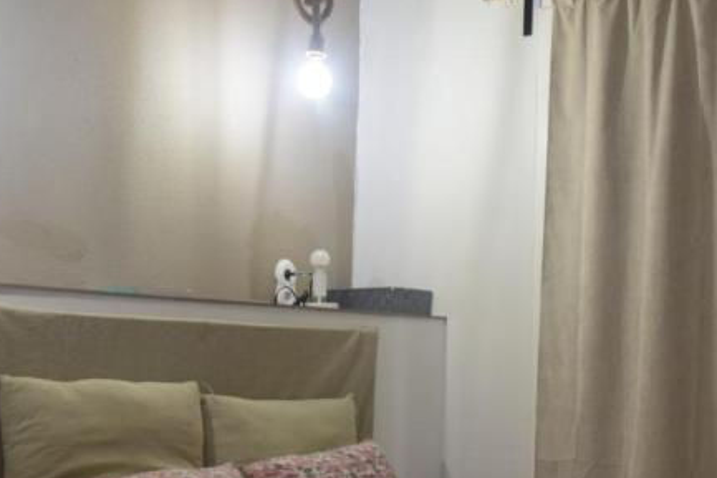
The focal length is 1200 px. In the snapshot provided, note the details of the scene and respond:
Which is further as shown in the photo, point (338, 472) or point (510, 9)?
point (510, 9)

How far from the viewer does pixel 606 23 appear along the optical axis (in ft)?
11.3

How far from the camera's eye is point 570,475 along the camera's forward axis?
3.37 meters

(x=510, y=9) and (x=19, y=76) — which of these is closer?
(x=19, y=76)

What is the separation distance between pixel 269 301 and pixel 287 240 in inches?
8.7

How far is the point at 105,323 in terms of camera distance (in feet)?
9.47

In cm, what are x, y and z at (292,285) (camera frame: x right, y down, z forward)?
(-19, 14, 361)

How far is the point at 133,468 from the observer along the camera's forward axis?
2.74 metres

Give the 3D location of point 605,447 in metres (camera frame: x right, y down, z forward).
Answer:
(0.70, 0.59, 3.32)

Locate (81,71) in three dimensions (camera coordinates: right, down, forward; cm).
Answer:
(-70, -42, 324)

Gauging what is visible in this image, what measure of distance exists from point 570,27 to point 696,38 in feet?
1.36

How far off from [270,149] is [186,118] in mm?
339

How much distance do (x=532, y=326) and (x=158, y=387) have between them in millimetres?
1230

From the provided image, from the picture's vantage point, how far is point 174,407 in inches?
113

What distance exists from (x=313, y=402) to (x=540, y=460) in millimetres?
712

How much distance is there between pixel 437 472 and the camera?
12.1 ft

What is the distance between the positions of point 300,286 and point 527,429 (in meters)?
0.82

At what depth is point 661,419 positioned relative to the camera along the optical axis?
3161mm

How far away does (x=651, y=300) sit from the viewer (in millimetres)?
3210

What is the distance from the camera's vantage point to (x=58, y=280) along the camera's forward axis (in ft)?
10.3
